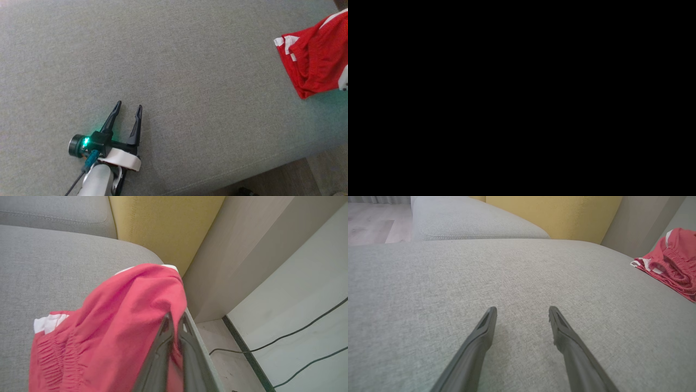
What's the distance between the spot at (70, 319) and the spot at (228, 308)?
A: 2262 millimeters
B: 1289 millimeters
C: 734 millimeters
C: 734 millimeters

At what distance from the camera does the spot at (228, 308) appear?
A: 744 millimeters
B: 7441 millimeters
C: 3454 millimeters
D: 1603 millimeters
A: 744 millimeters

From this vantage point, how far off is the spot at (292, 244)?
A: 450 millimeters
B: 245 millimeters
A: 450 millimeters

